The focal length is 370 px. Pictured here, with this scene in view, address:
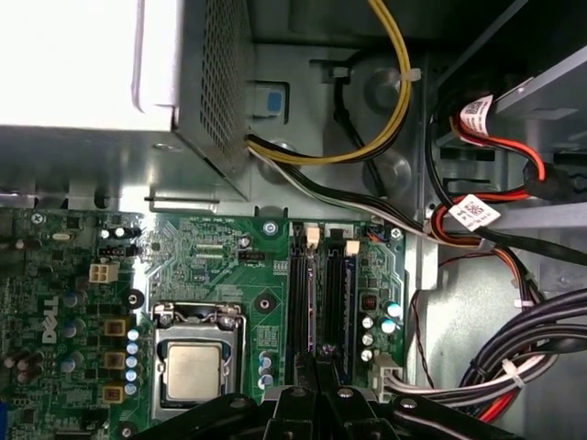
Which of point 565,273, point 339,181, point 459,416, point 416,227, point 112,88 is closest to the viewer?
point 112,88

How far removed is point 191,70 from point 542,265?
17.6cm

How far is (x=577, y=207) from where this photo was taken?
103mm

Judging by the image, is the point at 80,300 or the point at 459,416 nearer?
the point at 459,416

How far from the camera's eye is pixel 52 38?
0.068m

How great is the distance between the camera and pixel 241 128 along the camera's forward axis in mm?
170

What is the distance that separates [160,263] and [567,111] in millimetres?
211

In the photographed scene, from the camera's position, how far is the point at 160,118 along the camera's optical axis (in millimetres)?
68

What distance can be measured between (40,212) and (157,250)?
0.231 feet

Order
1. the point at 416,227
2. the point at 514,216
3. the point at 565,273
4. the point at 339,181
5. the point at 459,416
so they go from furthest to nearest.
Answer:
the point at 339,181 → the point at 416,227 → the point at 565,273 → the point at 514,216 → the point at 459,416

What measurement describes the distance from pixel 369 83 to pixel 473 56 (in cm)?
6.5

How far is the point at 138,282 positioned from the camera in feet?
0.679

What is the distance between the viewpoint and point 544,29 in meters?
0.128

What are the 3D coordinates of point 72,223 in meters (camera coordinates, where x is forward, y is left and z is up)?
(0.207, 0.126, 0.001)

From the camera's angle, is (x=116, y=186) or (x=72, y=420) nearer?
(x=116, y=186)

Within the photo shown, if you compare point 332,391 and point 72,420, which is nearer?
point 332,391

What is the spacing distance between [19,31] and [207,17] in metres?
0.041

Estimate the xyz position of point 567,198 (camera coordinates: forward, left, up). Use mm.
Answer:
(134, -103, 10)

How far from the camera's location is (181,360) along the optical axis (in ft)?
0.657

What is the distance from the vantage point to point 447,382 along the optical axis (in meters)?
0.225

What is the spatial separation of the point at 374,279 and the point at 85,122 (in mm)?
173

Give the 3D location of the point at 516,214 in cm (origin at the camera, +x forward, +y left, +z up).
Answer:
(12.9, -8.0, 0.4)

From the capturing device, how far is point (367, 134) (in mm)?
224
